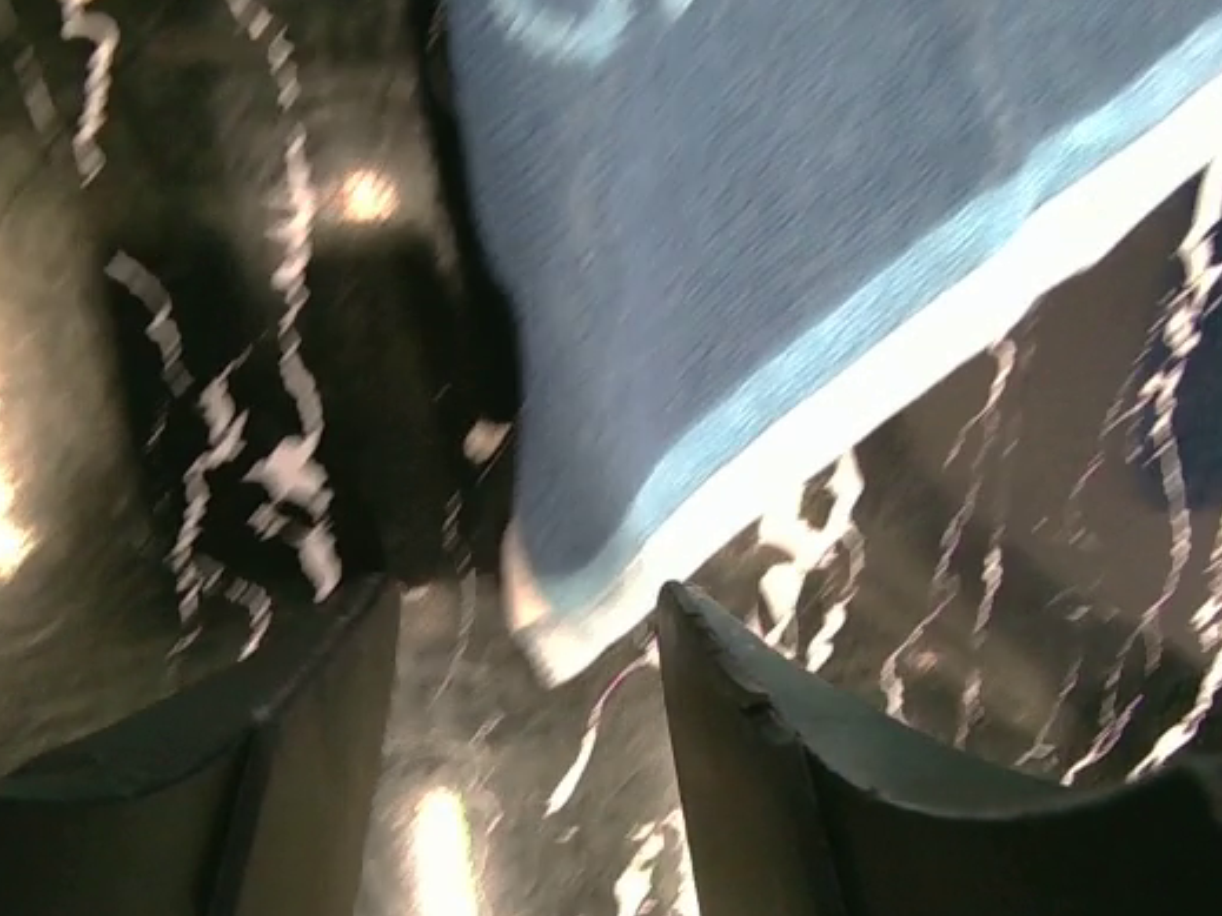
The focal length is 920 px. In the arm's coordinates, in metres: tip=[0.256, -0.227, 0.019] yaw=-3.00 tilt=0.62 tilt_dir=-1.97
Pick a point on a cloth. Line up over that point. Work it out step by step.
Cloth: at (785, 158)
Spot straight below the gripper: (500, 580)
Gap right in the image ≈ 0.048 m
Gap up in the image ≈ 0.070 m
Image right, in the arm's axes = (cos(yaw), sin(yaw)) = (cos(-3.00), sin(-3.00)) = (-0.990, -0.141)
Image up, in the arm's axes = (-sin(yaw), cos(yaw)) = (0.141, -0.990)
Move = gap right · image right + gap up · image up = 0.048 · (-0.990, -0.141) + 0.070 · (0.141, -0.990) = (-0.038, -0.076) m
Goal = tip + move = (0.256, -0.227) + (-0.038, -0.076) = (0.218, -0.303) m
Distance to move = √((-0.038)² + (-0.076)²) = 0.085 m
Lined up before the move (within 0.02 m)? 0.085 ≥ 0.02, so no
